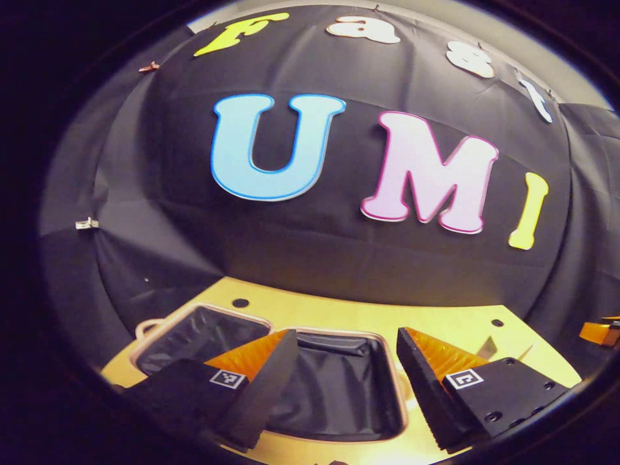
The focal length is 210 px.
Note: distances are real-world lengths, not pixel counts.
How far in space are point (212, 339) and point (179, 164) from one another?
531 millimetres

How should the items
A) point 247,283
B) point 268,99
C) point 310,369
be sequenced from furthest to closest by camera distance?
1. point 247,283
2. point 268,99
3. point 310,369

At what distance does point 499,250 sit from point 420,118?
51.1 centimetres

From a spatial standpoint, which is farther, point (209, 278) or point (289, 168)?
point (209, 278)

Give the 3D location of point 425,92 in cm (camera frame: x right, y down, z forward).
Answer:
(27.7, -43.0, 35.9)

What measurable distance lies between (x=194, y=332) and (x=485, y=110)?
3.232 ft

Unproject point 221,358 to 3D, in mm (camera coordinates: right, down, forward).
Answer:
(-57, 82, 93)

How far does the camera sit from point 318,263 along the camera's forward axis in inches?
22.12

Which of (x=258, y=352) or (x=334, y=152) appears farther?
(x=334, y=152)

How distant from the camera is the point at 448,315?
51.1 cm

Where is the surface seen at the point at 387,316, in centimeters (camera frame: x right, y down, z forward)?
(22.3, 28.8, 53.8)

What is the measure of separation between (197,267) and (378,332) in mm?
640

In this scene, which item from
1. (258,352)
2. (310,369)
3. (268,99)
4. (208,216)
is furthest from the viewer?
(208,216)

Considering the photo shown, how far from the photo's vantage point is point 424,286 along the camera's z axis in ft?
1.751

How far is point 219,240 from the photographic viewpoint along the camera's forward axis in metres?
0.597

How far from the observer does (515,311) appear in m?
0.479

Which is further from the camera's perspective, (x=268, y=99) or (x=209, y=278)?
(x=209, y=278)

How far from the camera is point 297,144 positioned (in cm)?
44.2

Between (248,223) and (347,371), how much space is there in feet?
1.521

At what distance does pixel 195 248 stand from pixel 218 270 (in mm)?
124

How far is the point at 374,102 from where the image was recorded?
394mm

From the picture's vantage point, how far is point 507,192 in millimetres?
379

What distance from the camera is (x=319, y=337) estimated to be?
1.270 feet
